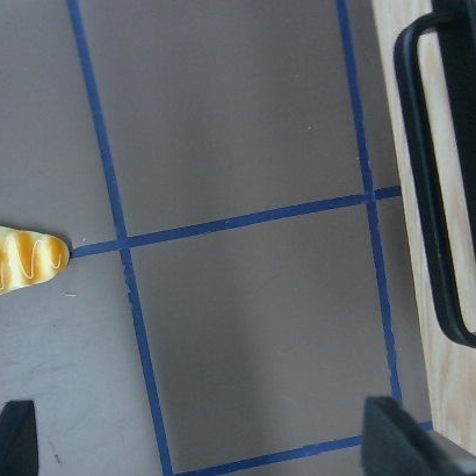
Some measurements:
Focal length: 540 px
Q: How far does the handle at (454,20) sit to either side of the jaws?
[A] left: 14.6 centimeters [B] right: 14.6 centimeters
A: [B] right: 14.6 centimeters
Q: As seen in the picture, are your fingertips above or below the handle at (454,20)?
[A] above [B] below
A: [B] below
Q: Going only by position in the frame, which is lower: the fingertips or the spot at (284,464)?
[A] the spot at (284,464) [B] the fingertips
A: [A] the spot at (284,464)
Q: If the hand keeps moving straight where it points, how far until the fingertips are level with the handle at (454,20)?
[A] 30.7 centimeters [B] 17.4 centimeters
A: [B] 17.4 centimeters
